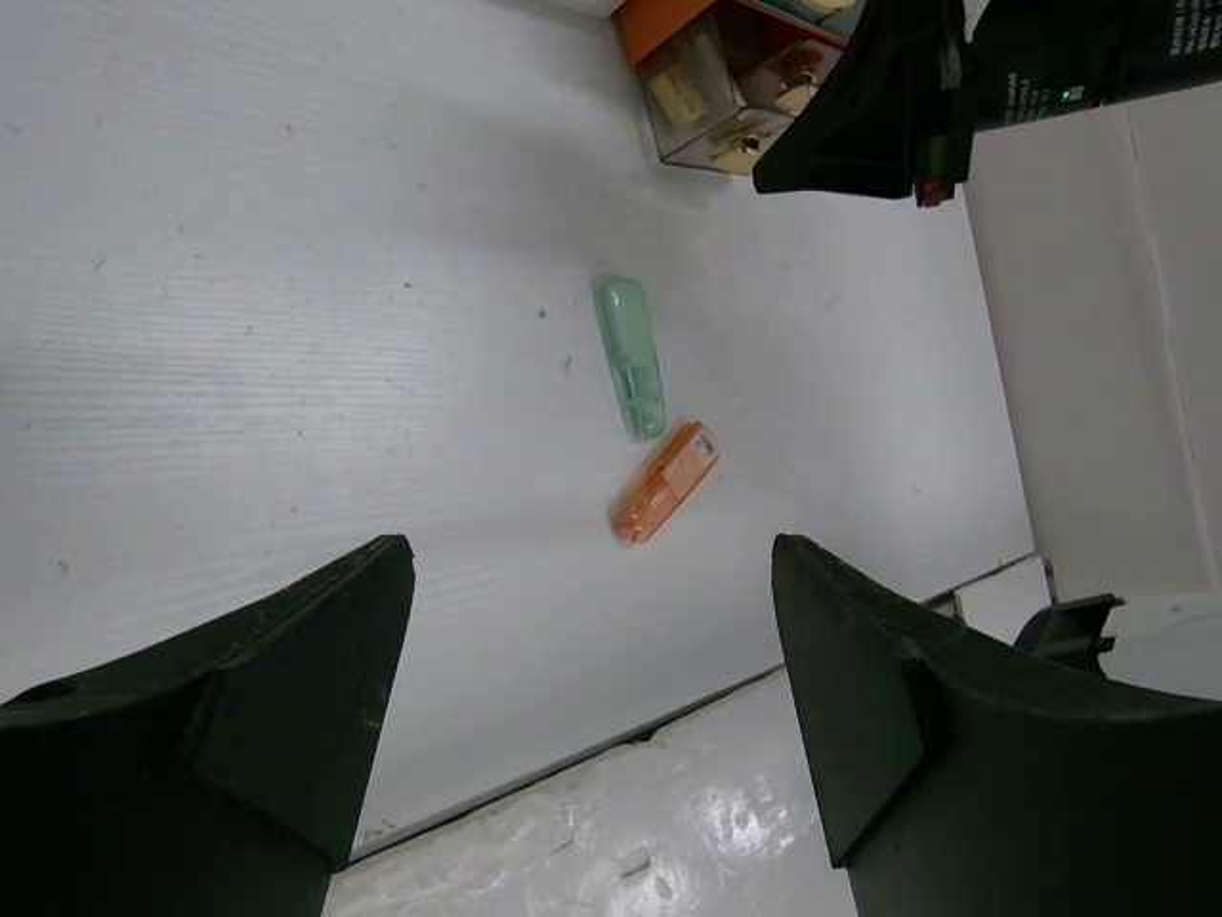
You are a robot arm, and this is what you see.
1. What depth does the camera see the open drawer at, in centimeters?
Around 40.6 cm.
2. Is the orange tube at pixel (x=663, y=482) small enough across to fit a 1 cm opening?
No.
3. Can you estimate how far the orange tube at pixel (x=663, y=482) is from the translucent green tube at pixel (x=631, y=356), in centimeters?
Around 6.7 cm.
